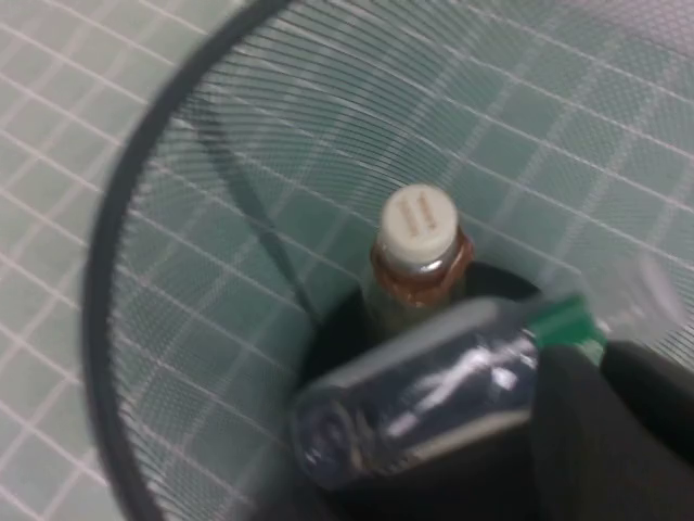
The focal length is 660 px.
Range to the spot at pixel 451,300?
about 354 mm
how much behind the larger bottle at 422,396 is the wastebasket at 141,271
about 164 mm
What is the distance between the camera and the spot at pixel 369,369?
about 348 mm
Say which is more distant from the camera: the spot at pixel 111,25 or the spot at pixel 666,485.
the spot at pixel 111,25
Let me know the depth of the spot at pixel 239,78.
about 535 mm
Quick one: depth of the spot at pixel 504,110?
about 494 mm
